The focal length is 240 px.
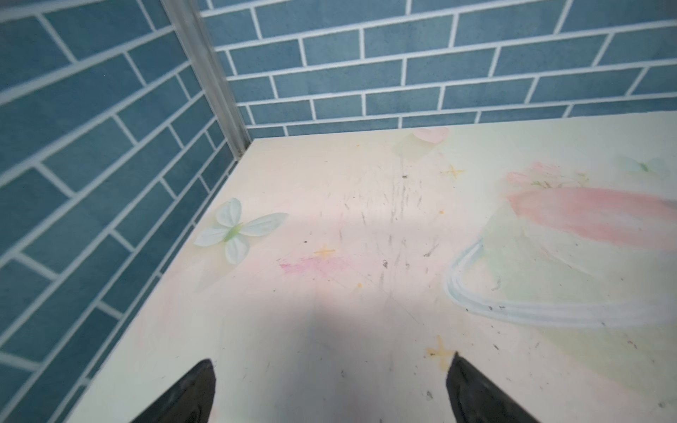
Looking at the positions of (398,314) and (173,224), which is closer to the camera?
(398,314)

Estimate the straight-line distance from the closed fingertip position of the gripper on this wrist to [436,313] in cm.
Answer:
13.0

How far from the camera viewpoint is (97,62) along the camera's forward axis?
0.822 feet

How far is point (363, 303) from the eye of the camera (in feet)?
0.677

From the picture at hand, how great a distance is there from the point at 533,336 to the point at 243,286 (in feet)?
0.802

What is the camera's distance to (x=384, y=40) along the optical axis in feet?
1.075

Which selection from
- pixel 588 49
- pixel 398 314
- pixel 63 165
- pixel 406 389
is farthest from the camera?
pixel 588 49

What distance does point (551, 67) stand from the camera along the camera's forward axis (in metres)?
0.317

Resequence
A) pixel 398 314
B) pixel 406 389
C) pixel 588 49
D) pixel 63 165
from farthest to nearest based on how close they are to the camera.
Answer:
pixel 588 49 > pixel 63 165 > pixel 398 314 > pixel 406 389

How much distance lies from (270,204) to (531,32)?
1.268 feet

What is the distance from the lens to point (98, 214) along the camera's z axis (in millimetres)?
257

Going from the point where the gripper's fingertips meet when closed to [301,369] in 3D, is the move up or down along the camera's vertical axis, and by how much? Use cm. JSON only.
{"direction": "down", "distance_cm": 5.6}

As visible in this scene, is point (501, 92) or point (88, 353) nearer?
point (88, 353)

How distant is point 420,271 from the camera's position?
0.218 m

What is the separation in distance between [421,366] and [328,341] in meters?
0.071

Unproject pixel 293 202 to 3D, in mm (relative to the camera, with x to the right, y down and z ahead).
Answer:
(-52, -20, 304)

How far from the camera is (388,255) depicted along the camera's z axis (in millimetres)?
233

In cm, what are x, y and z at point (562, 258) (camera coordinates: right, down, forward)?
(20.1, 3.1, 20.7)

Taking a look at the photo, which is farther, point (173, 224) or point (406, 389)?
point (173, 224)

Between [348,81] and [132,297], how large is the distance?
1.336ft

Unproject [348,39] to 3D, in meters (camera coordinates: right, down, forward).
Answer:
(0.022, -0.239, 0.335)

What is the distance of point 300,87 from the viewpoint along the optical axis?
0.391m

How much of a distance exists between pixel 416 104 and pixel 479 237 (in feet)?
0.770

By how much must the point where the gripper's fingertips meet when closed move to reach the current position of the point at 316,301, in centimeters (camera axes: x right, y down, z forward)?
(-1.6, 1.8, 11.9)

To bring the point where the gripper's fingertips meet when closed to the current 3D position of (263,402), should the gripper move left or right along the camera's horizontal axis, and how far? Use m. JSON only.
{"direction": "left", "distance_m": 0.051}

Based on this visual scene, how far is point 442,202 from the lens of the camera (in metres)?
0.268

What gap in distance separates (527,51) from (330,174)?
0.977 ft
